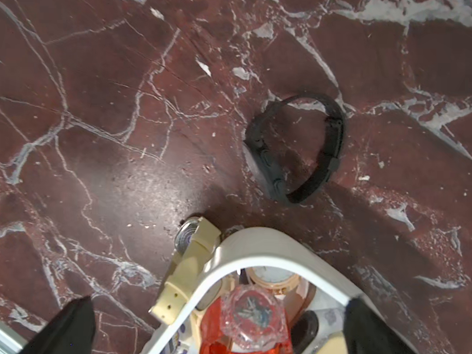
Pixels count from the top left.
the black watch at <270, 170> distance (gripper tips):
4.2 inches.
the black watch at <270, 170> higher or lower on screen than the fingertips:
Higher.
